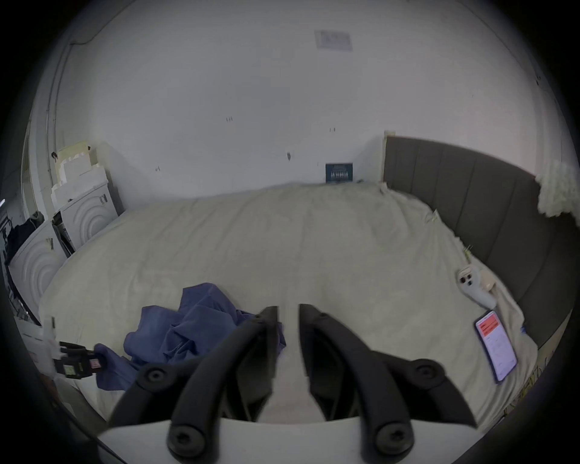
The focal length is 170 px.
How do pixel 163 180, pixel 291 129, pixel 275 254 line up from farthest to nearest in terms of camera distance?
pixel 163 180
pixel 291 129
pixel 275 254

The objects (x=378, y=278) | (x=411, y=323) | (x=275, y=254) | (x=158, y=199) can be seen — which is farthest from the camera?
(x=158, y=199)

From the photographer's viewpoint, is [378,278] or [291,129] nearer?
[378,278]

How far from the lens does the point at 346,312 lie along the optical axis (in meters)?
0.289

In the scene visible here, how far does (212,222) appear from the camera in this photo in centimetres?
65.2

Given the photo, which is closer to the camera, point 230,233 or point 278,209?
point 230,233

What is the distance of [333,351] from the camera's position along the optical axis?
61 millimetres

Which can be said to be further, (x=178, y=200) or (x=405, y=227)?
(x=178, y=200)

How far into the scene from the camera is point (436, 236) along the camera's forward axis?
1.322ft

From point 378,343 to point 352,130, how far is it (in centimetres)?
107.5

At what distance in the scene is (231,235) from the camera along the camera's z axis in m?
0.554

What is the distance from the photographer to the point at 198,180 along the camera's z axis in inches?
41.28

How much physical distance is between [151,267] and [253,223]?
38.7 centimetres

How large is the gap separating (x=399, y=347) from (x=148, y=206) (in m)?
1.565

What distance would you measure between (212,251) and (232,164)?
731mm

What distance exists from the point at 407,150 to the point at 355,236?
557 mm

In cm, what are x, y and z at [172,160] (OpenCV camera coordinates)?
(-83.4, -51.2, 96.3)

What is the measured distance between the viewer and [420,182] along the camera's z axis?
1.853 ft

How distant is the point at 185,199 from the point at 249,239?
0.926m

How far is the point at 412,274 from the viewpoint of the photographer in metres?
0.327

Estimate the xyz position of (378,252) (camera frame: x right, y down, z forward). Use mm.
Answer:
(227, 53, 406)

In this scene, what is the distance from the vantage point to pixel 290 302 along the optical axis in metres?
0.322

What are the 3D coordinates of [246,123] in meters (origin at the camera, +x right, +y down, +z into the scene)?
(-0.262, -0.654, 0.878)
